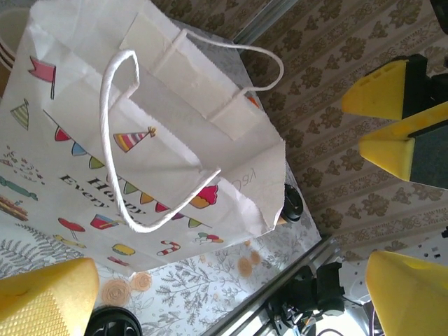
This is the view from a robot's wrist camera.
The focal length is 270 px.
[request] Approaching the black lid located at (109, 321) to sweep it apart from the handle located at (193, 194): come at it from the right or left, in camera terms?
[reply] Right.
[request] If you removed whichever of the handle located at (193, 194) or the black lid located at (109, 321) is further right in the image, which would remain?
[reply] The black lid.
